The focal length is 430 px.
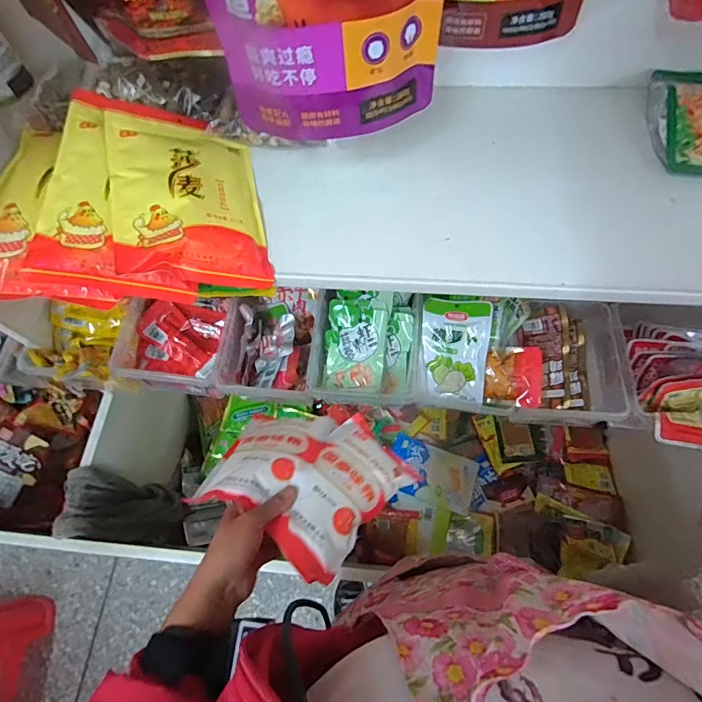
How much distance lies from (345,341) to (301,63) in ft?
1.189

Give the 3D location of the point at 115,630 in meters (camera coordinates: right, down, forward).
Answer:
(-0.664, 0.787, 1.216)

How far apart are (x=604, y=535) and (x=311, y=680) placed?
112.1 centimetres

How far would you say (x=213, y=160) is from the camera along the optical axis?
18.54 inches

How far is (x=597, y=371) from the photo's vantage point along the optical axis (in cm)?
71.0

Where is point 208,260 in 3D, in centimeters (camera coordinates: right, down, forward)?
(-13.6, -8.6, 41.1)

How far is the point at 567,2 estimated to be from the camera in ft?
1.376

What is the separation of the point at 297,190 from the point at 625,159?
36.6 centimetres

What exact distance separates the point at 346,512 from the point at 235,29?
0.447 metres

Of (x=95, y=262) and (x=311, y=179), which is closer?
(x=95, y=262)

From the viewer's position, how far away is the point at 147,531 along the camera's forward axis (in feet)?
3.542

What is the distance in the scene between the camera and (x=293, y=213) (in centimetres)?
48.0

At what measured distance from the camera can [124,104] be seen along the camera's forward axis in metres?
0.475

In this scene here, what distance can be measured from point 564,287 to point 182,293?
37.9cm

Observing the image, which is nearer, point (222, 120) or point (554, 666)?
point (554, 666)

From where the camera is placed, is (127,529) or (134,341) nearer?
(134,341)

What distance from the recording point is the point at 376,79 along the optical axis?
0.394 metres

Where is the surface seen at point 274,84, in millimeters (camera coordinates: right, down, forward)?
(-70, -241, 390)

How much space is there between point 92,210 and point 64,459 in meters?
1.045

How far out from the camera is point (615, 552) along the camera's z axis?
1068 mm

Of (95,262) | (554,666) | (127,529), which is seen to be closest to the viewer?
(554,666)

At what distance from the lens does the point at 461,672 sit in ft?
0.662

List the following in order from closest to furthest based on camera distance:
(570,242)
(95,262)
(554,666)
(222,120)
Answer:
(554,666) < (95,262) < (570,242) < (222,120)
